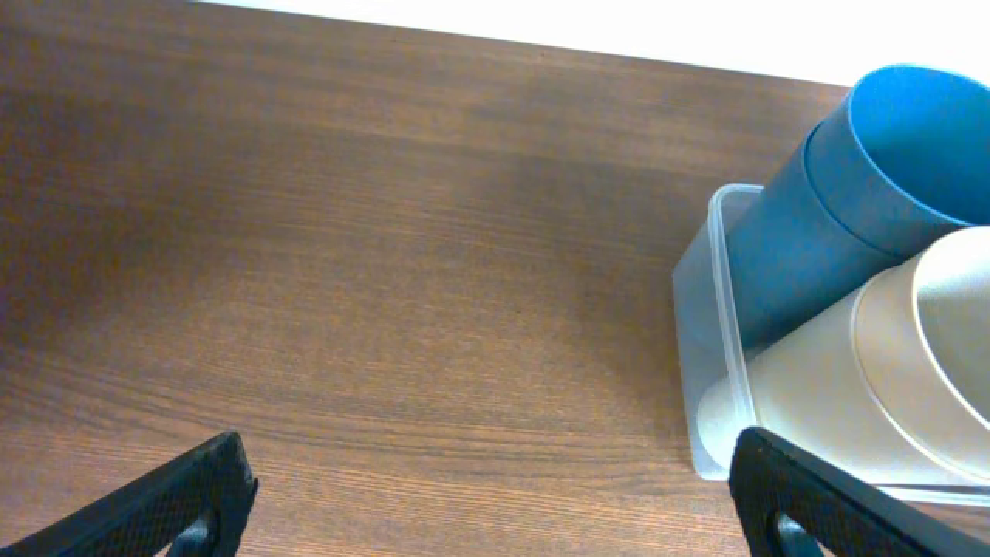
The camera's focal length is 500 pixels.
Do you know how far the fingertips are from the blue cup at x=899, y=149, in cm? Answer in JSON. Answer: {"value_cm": 28.3}
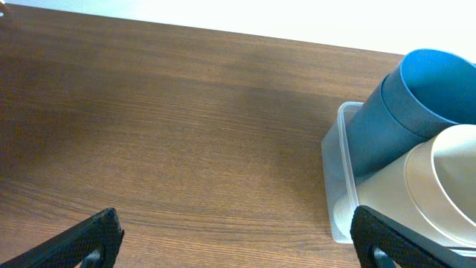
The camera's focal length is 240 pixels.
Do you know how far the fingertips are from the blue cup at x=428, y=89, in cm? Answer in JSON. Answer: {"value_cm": 28.2}
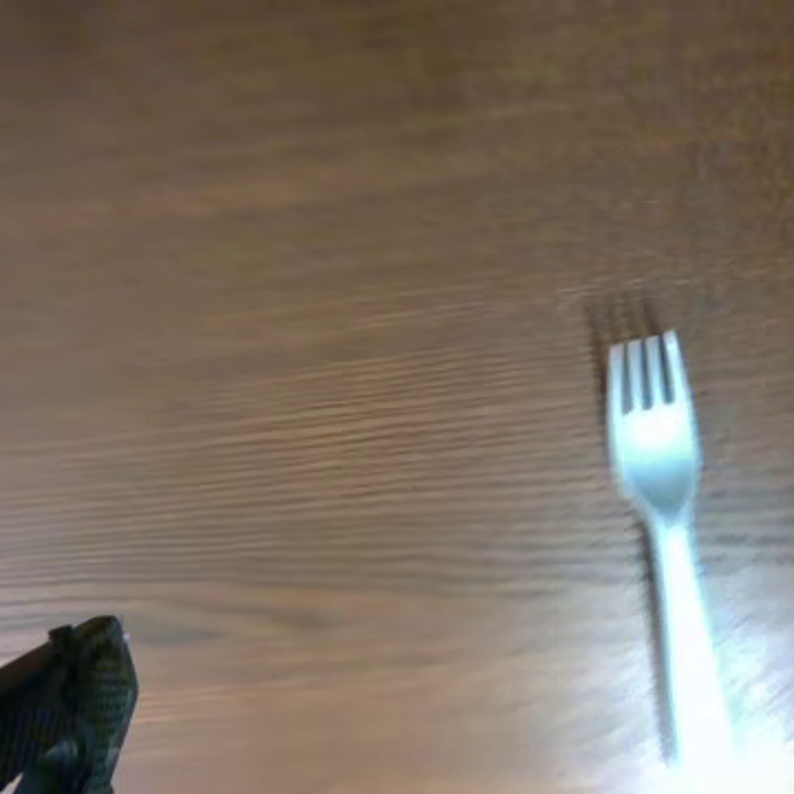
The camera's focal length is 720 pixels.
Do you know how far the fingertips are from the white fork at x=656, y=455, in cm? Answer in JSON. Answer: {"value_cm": 13.1}
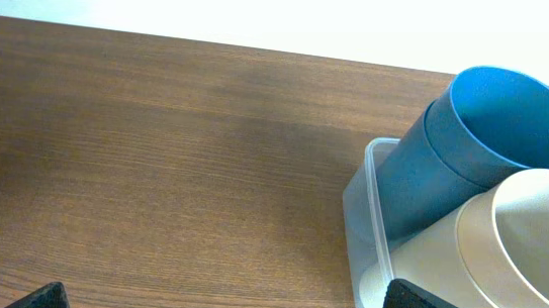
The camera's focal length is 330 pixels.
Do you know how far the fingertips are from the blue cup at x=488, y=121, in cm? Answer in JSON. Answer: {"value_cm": 28.1}
